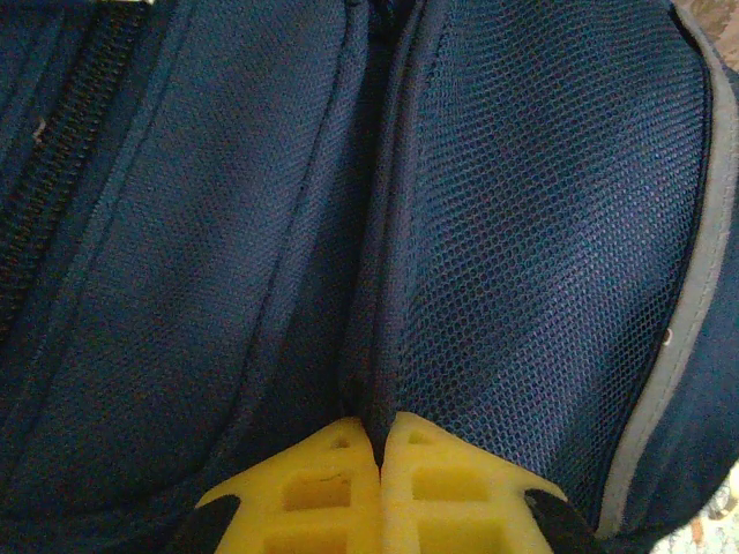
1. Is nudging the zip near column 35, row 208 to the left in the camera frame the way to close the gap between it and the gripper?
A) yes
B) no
B
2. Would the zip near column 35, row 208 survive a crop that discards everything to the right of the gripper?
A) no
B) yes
B
